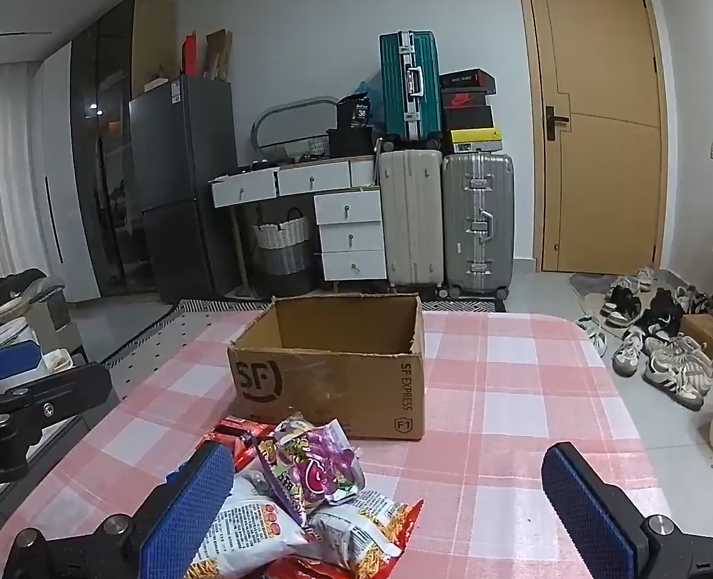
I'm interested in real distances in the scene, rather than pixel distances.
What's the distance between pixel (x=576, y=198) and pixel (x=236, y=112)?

2834 millimeters

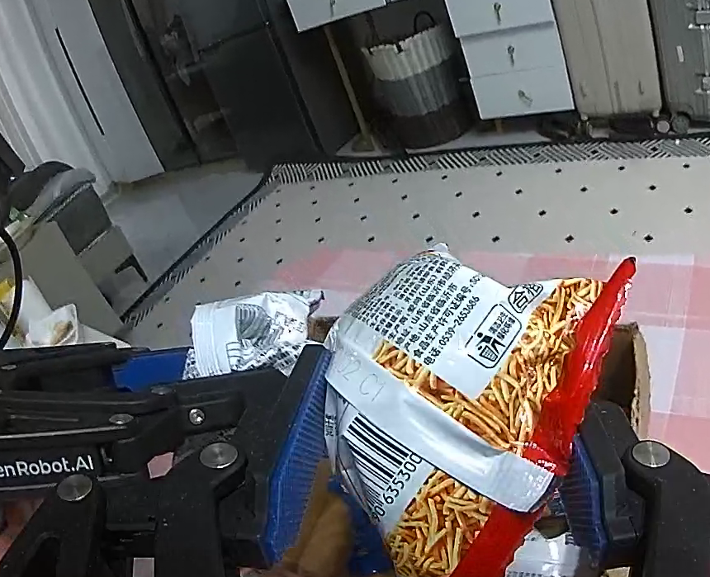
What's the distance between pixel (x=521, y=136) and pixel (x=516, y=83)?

274 millimeters

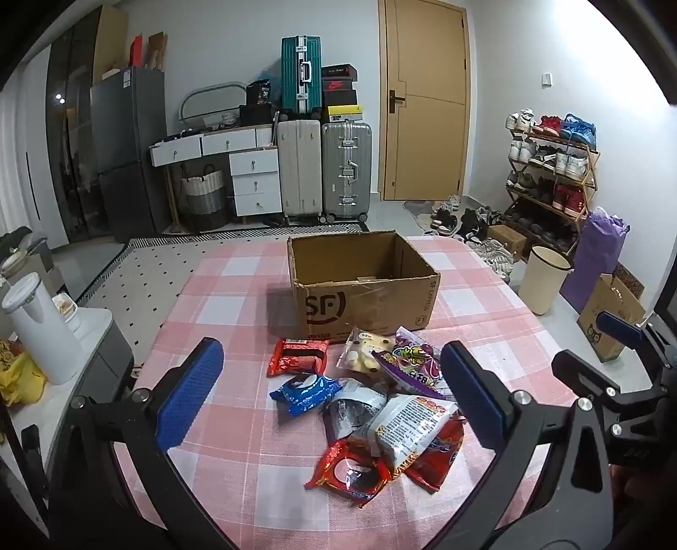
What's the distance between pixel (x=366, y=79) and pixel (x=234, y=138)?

1848 millimeters

